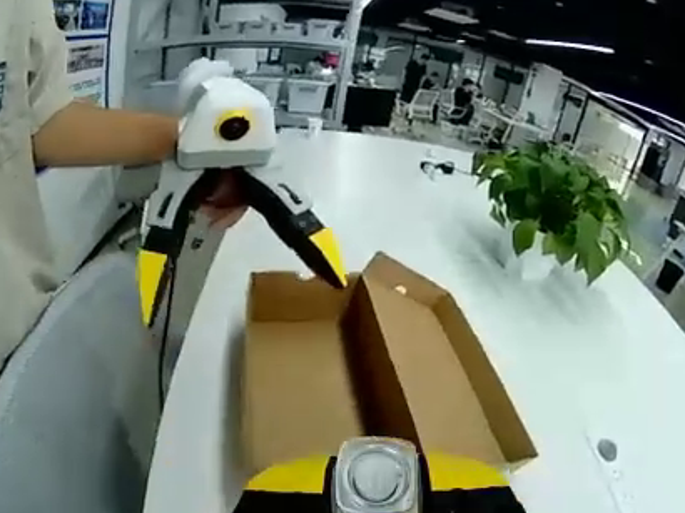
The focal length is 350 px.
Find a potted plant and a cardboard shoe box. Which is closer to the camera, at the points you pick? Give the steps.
Potted plant: pixel (552, 199), depth ≈ 58.4 cm
Cardboard shoe box: pixel (381, 356), depth ≈ 39.3 cm
Compare the depths: 39.3 < 58.4
Answer: cardboard shoe box
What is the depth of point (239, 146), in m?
0.23
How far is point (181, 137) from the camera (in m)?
0.21
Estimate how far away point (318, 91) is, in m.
2.02
